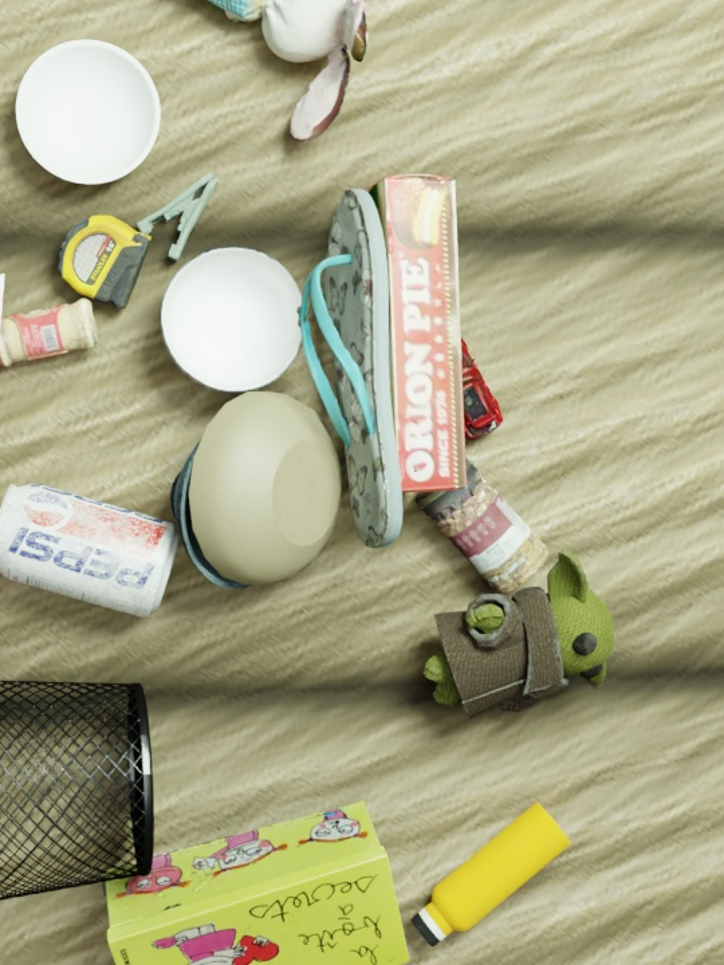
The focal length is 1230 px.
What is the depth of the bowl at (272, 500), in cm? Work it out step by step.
Edges: (262, 391), (262, 585)
Real span: about 14.9 cm
Apparent span = 585 - 391 = 194 px
Distance from the camera = focal length * real span / apparent span = 1230 * 14.9 / 194 = 94.5 cm
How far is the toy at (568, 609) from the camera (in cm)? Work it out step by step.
Edges: (435, 702), (605, 603)
Real span: about 15.7 cm
Apparent span = sqrt((605 - 435)^2 + (702 - 603)^2) = 197 px
Distance from the camera = focal length * real span / apparent span = 1230 * 15.7 / 197 = 98.0 cm
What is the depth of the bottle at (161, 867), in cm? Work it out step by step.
Edges: (108, 895), (225, 841)
Real span: about 10.5 cm
Apparent span = sqrt((225 - 108)^2 + (895 - 841)^2) = 129 px
Distance from the camera = focal length * real span / apparent span = 1230 * 10.5 / 129 = 100.1 cm
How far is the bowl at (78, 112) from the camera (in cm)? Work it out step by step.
Edges: (87, 39), (87, 186)
Real span: about 11.6 cm
Apparent span = 186 - 39 = 147 px
Distance from the camera = focal length * real span / apparent span = 1230 * 11.6 / 147 = 97.1 cm
